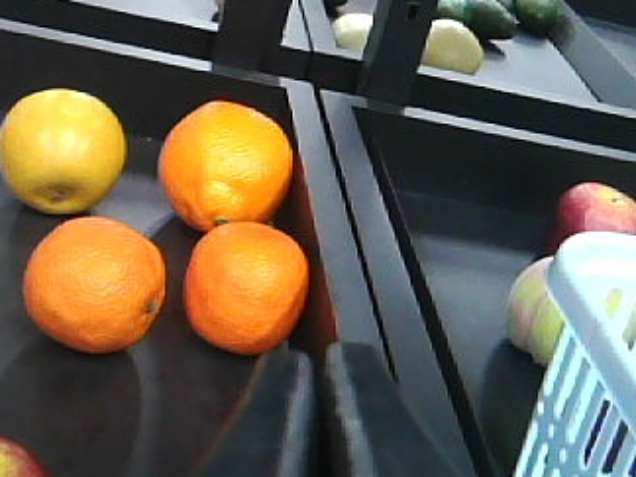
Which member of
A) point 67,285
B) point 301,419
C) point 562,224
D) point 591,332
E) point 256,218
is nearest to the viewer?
point 301,419

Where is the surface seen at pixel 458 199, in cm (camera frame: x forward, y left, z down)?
(85.8, -12.5, -3.5)

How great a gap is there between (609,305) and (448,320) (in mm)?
191

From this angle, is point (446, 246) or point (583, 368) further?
point (446, 246)

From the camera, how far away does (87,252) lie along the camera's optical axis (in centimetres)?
51.5

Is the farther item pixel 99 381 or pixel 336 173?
pixel 336 173

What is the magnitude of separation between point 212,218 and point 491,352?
0.207 metres

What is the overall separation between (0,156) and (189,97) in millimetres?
197

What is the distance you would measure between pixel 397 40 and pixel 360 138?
115mm

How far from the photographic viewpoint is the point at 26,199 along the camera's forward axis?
2.117ft

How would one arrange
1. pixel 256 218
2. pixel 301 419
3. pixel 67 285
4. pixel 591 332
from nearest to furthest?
pixel 301 419 → pixel 591 332 → pixel 67 285 → pixel 256 218

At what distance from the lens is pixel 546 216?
34.42 inches

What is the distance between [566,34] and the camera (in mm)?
1412

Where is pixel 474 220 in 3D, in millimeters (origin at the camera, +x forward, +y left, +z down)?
(832, -134, -15)

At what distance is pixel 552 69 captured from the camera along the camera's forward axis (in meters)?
1.297

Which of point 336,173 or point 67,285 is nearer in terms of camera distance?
point 67,285

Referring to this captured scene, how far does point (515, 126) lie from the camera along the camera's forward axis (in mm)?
940

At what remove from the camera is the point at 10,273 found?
59.2cm

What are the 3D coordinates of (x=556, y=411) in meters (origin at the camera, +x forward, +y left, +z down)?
(0.456, -0.110, 0.079)

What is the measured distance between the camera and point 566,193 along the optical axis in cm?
78.1

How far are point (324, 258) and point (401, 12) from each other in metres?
0.309

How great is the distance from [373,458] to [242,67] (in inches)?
29.43

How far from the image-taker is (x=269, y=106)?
0.803 metres
